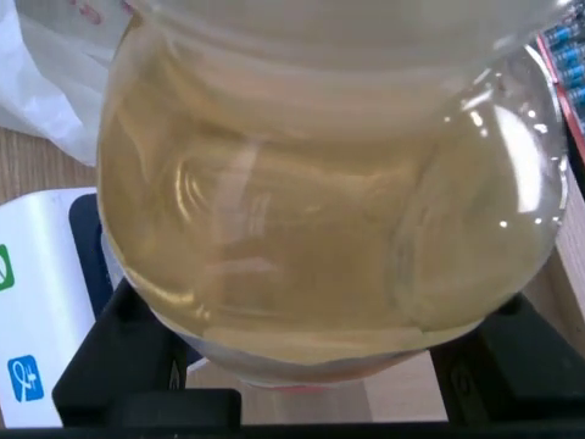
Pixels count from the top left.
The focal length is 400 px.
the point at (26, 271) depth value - 152 mm.
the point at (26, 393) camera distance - 152 mm.
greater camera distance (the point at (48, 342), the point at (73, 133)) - The point at (73, 133).
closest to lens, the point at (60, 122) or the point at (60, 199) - The point at (60, 199).
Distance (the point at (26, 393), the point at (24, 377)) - 6 mm.
